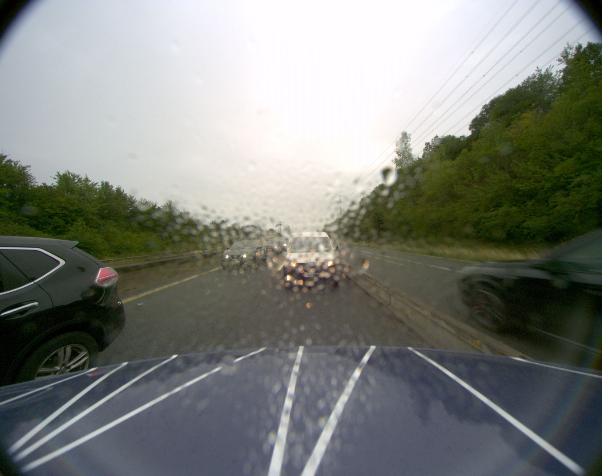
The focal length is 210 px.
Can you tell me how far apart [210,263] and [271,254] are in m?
9.68

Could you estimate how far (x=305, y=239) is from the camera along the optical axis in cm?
796

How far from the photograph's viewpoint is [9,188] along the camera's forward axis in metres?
26.6

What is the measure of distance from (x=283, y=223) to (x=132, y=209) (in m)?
38.5

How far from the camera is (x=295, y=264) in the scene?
6.37 metres

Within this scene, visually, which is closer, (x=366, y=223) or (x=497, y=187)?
(x=497, y=187)

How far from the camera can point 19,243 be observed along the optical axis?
856 inches

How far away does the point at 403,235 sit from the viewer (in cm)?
2654

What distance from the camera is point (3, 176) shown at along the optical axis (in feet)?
77.3

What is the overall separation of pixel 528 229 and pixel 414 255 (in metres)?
6.30

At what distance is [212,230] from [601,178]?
3266 inches

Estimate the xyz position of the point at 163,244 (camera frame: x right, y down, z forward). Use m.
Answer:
(-27.83, 0.89, 42.41)

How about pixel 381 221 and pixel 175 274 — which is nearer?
pixel 175 274

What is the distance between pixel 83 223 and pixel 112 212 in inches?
363

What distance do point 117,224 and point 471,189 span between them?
51.4 m

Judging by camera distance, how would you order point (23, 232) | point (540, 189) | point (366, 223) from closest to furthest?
1. point (540, 189)
2. point (23, 232)
3. point (366, 223)

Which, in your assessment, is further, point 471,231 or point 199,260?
point 471,231

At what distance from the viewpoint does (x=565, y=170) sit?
34.1 ft

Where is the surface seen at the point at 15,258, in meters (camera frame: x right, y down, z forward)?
(-2.66, 0.17, 1.96)

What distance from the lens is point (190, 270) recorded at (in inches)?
437

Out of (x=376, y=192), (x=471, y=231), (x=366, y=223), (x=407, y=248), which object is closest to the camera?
(x=471, y=231)

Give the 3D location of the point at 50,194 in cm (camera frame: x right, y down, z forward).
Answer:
(-3356, -615, 2816)

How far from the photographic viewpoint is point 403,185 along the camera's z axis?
37.2 metres
